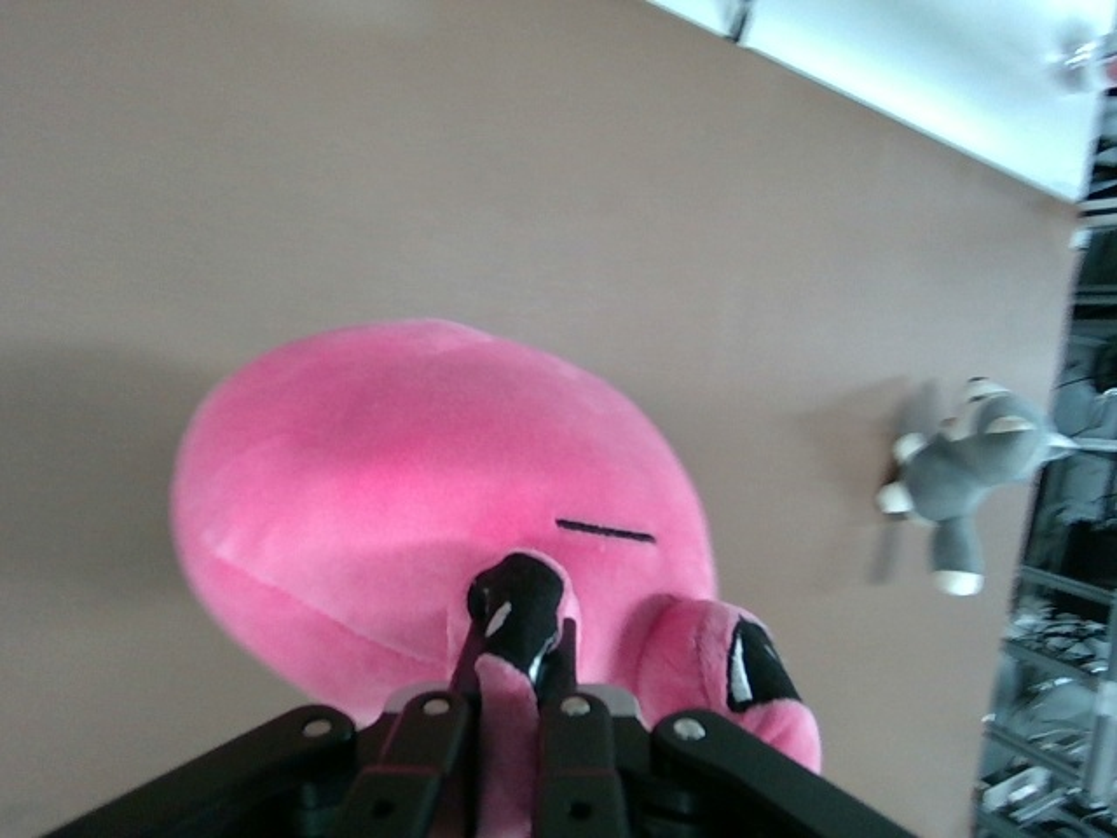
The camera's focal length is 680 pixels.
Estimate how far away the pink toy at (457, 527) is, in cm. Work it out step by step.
True size ≈ 15.2 cm
Edges: (174, 498), (708, 553)
Apparent size = √((708 − 174)² + (553 − 498)²) = 537 px
Distance from the camera = focal length × true size ÷ apparent size = 680 × 15.2 ÷ 537 = 19.2 cm
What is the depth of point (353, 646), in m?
0.18
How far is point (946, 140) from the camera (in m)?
0.86
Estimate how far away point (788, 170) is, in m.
0.73
